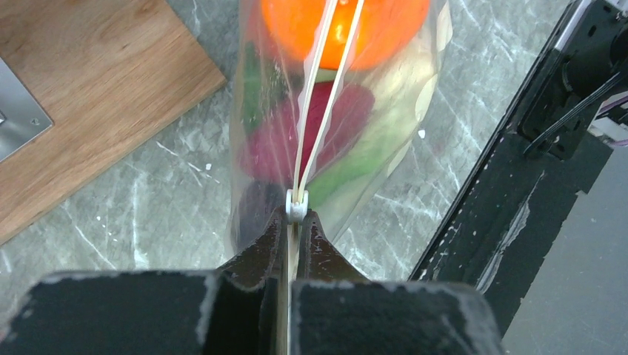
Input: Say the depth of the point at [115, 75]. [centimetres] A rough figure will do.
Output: ~34 centimetres
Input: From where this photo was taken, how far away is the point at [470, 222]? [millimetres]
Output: ~365 millimetres
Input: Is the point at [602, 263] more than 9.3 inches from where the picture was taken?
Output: Yes
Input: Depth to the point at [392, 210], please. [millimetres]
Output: ~362 millimetres
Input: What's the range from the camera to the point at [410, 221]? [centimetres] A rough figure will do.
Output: ~36 centimetres
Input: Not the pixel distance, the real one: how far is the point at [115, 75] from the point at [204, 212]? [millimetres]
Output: ~173 millimetres
